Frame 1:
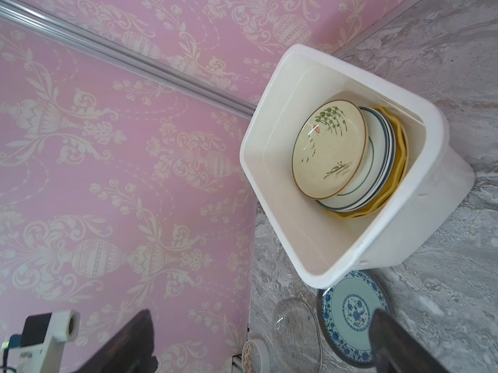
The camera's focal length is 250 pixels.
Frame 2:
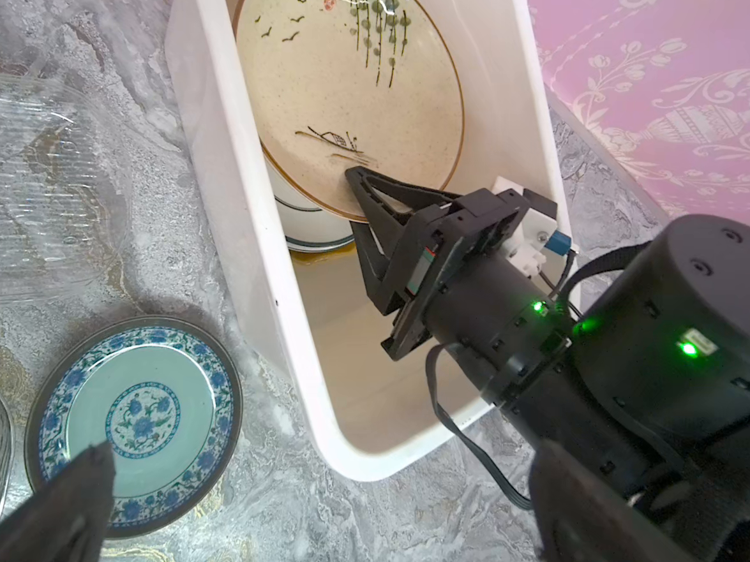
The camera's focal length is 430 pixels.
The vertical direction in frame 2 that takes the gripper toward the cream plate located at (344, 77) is up.
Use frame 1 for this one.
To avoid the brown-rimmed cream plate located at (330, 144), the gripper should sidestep left.
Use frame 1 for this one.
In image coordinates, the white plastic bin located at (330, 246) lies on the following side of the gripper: right.
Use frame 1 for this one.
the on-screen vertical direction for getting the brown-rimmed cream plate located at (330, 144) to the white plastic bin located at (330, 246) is down
